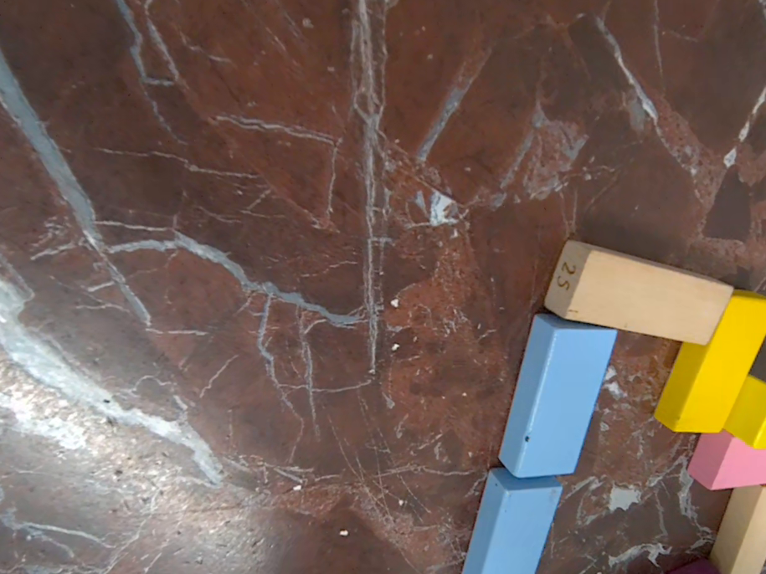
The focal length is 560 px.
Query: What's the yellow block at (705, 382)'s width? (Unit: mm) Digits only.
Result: 33
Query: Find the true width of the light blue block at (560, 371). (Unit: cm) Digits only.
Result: 3.3
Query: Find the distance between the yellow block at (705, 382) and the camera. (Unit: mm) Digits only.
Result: 241
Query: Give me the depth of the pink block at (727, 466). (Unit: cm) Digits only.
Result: 26.8
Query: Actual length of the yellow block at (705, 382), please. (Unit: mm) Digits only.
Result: 61
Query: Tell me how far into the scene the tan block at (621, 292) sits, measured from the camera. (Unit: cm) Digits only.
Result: 20.7
